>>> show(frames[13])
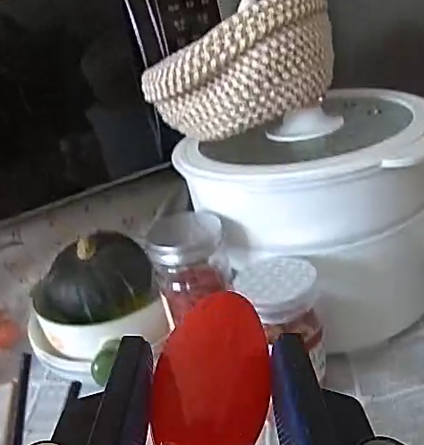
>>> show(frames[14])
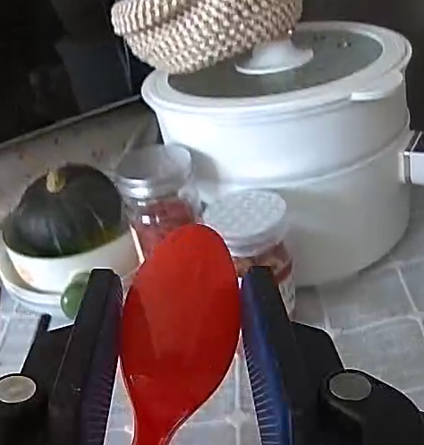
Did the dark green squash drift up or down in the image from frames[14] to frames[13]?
down
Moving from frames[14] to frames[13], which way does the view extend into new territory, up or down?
up
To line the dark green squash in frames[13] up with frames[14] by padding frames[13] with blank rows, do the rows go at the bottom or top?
bottom
